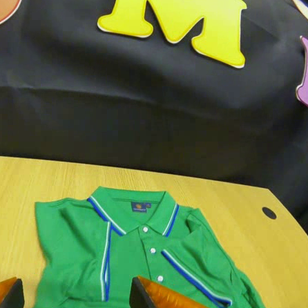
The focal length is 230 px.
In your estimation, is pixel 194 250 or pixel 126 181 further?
pixel 126 181

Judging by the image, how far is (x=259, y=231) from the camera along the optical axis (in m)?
0.439

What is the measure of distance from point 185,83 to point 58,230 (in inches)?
16.50

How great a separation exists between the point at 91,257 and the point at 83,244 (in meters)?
0.026

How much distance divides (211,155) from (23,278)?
0.514 metres

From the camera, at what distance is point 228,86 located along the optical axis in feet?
1.651

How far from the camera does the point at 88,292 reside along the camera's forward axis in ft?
0.608

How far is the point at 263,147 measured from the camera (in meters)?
0.602

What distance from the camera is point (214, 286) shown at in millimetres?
249

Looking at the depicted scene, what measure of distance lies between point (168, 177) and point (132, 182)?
0.332 feet

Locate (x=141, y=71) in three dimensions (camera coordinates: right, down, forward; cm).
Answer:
(-1.4, -19.5, 43.5)

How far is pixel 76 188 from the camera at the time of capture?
1.301 ft

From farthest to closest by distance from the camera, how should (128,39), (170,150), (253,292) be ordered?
(170,150), (128,39), (253,292)

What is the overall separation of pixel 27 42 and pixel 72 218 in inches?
15.62

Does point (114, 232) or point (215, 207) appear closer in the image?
point (114, 232)

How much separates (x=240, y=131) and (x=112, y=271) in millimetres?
492

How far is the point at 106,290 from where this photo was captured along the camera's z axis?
0.647ft

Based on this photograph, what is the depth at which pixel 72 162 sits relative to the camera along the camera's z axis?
0.475m

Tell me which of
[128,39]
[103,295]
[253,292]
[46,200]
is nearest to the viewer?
[103,295]

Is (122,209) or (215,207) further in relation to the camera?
(215,207)

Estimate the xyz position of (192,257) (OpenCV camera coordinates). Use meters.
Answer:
(0.068, 0.168, 0.297)

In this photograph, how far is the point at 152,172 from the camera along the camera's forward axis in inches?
21.16

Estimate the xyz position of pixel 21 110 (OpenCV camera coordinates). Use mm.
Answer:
(-259, -113, 389)
